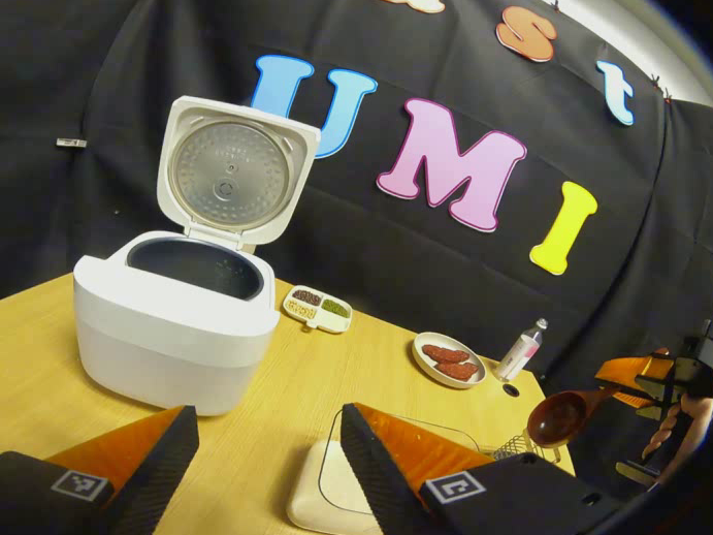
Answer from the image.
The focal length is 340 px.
[request] What's the camera's distance to point (43,453)?
[reply] Its depth is about 16.8 cm.
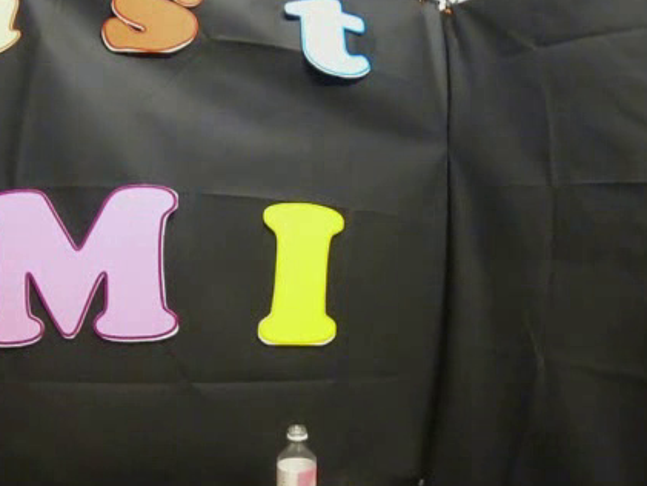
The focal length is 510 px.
[request] What's the camera's distance to point (103,145)?
[reply] Its depth is about 85.1 cm.
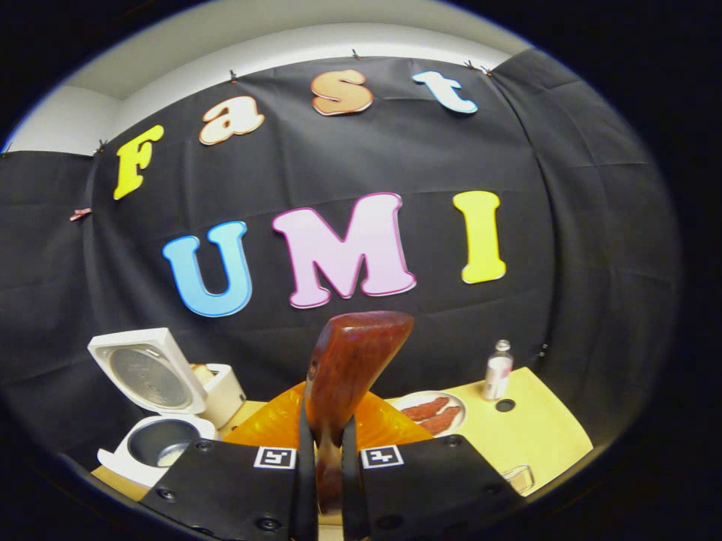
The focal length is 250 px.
[request] What's the camera's distance to point (186,117)?
[reply] Its depth is about 57.8 cm.
